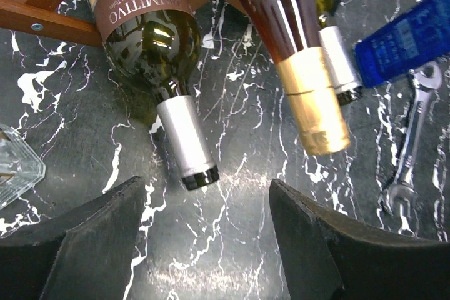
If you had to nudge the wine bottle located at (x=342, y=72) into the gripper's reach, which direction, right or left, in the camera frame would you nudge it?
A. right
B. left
B
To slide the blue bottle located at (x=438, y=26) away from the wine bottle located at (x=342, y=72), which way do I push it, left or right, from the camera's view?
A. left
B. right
B
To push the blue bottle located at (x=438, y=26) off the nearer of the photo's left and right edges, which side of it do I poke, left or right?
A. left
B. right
A
